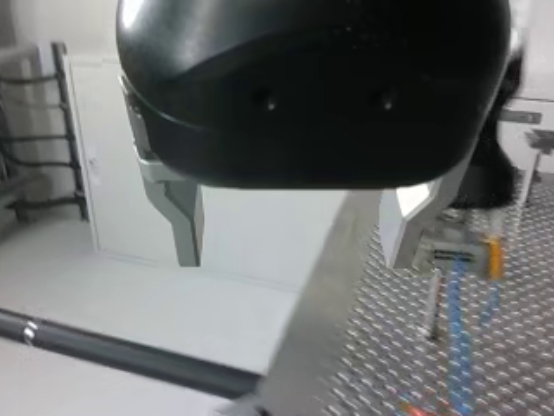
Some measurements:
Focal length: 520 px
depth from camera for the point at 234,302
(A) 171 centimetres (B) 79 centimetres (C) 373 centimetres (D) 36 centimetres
A
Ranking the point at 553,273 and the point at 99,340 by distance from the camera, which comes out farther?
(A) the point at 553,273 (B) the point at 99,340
A
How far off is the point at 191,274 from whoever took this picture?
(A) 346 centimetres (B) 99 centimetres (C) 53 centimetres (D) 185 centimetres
D
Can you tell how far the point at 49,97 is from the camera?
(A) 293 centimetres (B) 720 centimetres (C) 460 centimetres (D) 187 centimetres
D
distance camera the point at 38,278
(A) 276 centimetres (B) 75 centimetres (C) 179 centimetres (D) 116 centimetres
C
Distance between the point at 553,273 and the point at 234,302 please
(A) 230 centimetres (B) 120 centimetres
B
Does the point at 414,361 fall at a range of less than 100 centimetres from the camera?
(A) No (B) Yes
B
